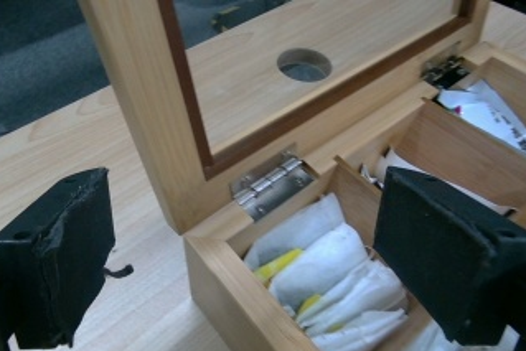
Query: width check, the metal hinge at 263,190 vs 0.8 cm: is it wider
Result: Yes
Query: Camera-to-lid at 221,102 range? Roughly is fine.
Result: 29 cm
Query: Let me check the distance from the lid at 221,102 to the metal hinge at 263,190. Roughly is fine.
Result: 16 cm
